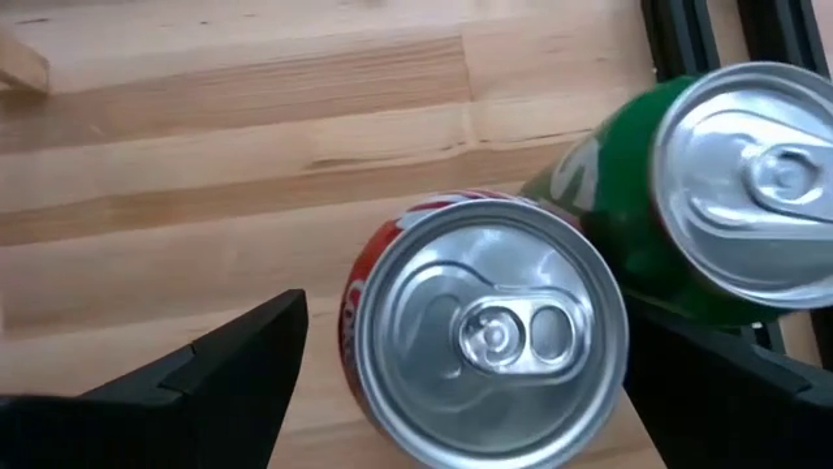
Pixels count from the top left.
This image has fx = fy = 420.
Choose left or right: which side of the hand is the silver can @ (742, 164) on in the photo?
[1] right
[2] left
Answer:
1
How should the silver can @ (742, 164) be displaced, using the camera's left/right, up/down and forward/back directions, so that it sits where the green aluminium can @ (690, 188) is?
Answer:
1.2 centimetres left; 0.5 centimetres down; 0.1 centimetres back
